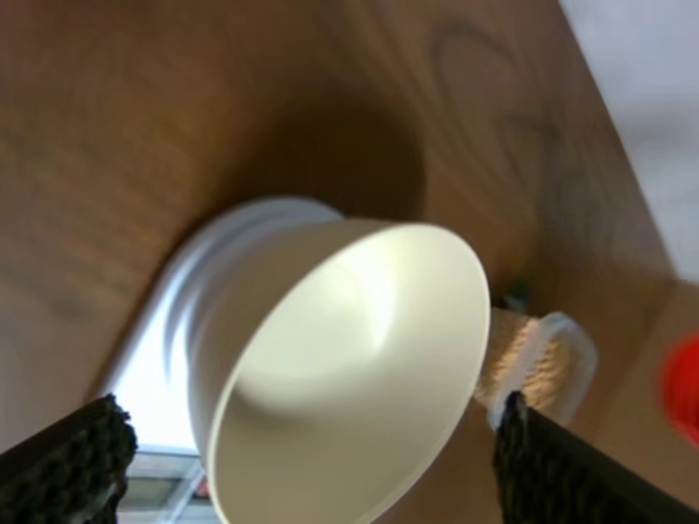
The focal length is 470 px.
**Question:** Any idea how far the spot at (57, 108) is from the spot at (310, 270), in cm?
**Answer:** 12.7 centimeters

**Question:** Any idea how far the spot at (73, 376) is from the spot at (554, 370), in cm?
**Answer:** 44.5 centimeters

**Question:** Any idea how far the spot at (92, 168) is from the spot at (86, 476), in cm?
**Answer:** 16.4 centimeters

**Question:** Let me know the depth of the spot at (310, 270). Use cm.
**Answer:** 17.0 centimeters

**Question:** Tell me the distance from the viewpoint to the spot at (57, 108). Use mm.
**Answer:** 188 millimeters

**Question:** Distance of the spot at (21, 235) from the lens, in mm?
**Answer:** 194 millimeters

